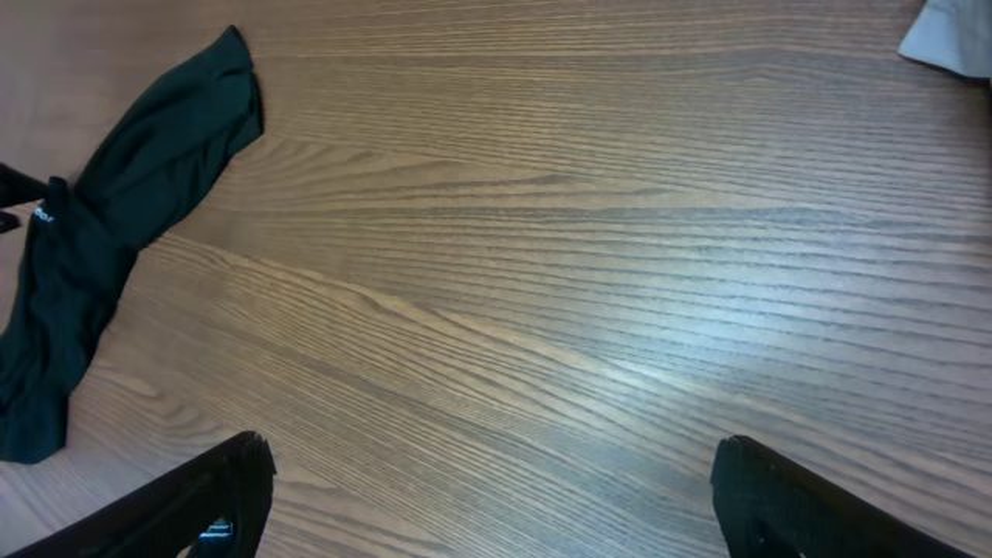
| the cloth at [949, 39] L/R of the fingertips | right |
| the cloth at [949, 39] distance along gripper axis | 0.233 meters |
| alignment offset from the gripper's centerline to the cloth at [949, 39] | right by 0.250 meters, up by 0.076 meters |
